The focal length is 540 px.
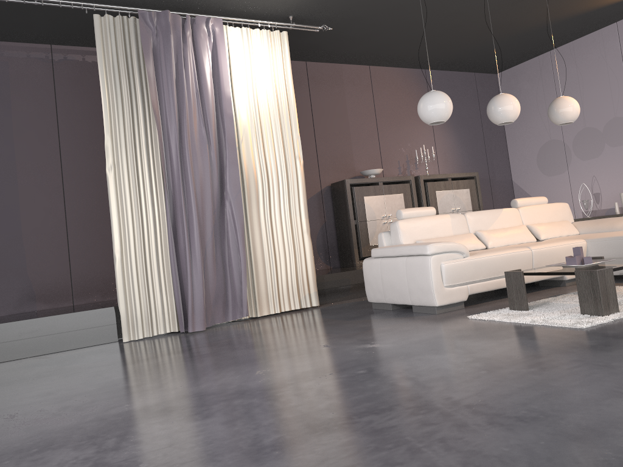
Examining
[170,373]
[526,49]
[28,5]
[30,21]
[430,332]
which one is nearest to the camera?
[170,373]

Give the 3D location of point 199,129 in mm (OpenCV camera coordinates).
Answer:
(-1015, -697, 4874)

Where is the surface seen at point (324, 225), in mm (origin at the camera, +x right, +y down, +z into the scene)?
(167, 234, 6861)

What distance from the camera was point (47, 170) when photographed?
543 cm

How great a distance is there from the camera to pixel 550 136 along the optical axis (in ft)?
25.9

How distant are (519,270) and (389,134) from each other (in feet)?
13.1

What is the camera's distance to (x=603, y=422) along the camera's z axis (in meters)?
1.61

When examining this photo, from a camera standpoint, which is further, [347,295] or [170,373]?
[347,295]

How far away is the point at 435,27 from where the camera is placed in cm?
637

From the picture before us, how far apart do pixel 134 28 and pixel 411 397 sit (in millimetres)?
4123

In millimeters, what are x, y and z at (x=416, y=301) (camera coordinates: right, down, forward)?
(817, 740, 4194)

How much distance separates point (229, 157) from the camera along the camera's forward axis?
4966 millimetres

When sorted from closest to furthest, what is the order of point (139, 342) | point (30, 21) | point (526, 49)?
point (139, 342) → point (30, 21) → point (526, 49)

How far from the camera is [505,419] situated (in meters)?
1.72

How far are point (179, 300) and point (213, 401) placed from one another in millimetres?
2395

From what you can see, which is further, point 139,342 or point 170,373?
point 139,342

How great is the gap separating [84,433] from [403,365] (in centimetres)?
142

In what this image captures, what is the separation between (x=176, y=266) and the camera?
4618mm

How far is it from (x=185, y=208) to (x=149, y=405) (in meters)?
2.48

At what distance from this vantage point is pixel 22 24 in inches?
200

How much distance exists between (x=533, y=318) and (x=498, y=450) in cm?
206

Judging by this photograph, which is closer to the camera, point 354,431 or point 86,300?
point 354,431

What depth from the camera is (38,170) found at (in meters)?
5.40
